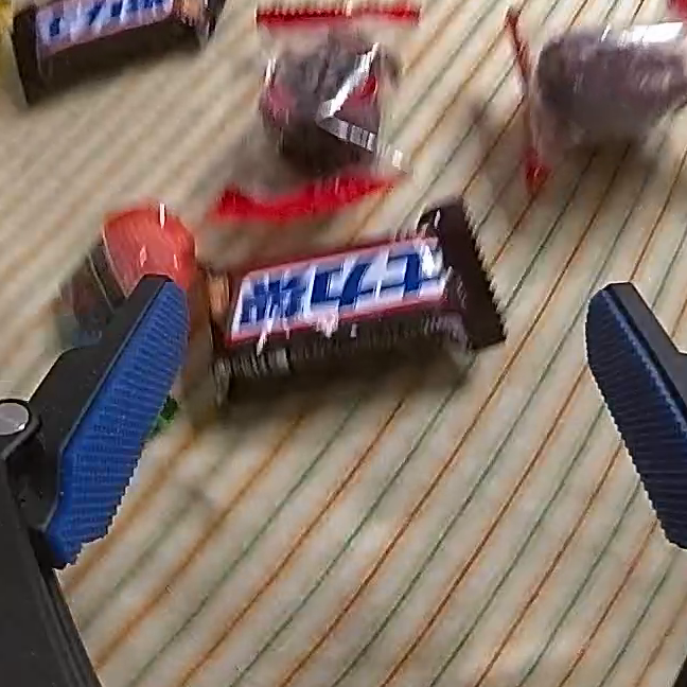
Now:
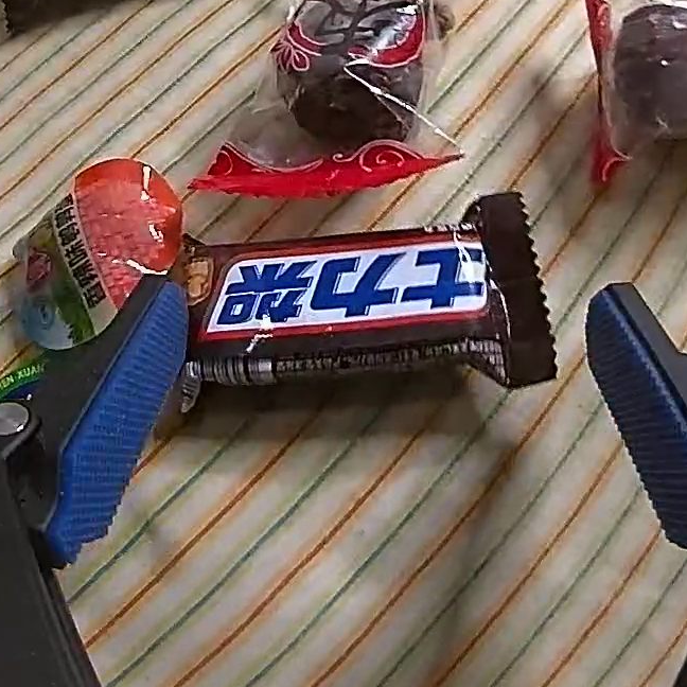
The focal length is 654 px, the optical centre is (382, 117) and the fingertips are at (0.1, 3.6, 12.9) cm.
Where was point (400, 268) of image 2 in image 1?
[376, 267]
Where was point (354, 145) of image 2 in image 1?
[330, 174]
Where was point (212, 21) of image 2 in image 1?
[204, 83]
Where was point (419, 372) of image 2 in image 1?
[399, 348]
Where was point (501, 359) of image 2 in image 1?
[462, 332]
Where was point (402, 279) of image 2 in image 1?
[378, 276]
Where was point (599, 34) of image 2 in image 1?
[524, 66]
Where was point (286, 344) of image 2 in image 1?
[294, 337]
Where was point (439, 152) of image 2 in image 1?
[399, 173]
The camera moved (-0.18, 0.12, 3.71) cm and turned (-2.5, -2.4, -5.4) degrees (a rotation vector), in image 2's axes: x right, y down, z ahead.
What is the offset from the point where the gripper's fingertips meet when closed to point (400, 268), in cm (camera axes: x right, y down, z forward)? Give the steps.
In image 1: (376, 267)
Lens distortion: small
Corrected for the turn = (376, 267) rotated by (2.5, 2.4, 5.4) degrees = (391, 237)
Parallax in y = 237 - 268 = -31 px
Pixels from centre = 237 - 117 = 120 px
Depth = (focal length · move down - pixels from centre · move ahead) / parallax = (654 · 0.12 - 120 · 3.71) / (-31) = (78.48 - 445.2) / (-31) = -366.72 / (-31) = 11.8 cm
Right of the camera = (x - centre x) · depth / focal length = (400 - 382) · 11.8 / 654 = 0.3 cm
Down from the camera = (y - centre y) · depth / focal length = (268 - 117) · 11.8 / 654 = 2.7 cm
Offset = (right, down, depth) - fingertips = (0.3, 2.7, 11.8) - (0.1, 3.6, 12.9) = (0.2, -0.9, -1.1) cm
Between the fingers? maybe
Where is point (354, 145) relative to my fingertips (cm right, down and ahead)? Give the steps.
In image 1: (330, 174)
Lens distortion: small
Corrected for the turn = (330, 174) rotated by (2.5, 2.4, 5.4) degrees = (354, 141)
Parallax in y = 141 - 145 = -4 px, too small to triangulate
Estimated depth ≈ 13.7 cm
Right of the camera = (x - centre x) · depth / focal length = (354 - 382) · 13.7 / 654 = -0.6 cm
Down from the camera = (y - centre y) · depth / focal length = (145 - 117) · 13.7 / 654 = 0.6 cm
Offset = (right, down, depth) - fingertips = (-0.6, 0.6, 13.7) - (0.1, 3.6, 12.9) = (-0.7, -3.0, 0.8) cm
Between the fingers? no
